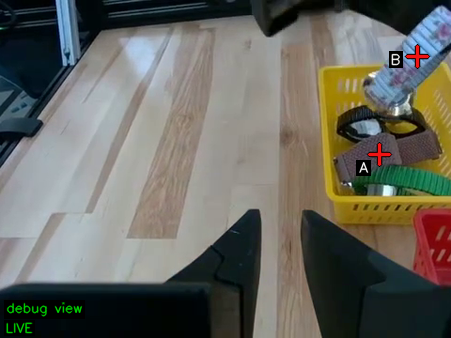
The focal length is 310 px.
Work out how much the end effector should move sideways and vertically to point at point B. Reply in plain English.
8.9 cm right and 5.5 cm up to line up with point B.
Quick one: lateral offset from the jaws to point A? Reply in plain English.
Something like 7.7 cm right.
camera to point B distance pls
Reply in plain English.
That's 18.3 cm.
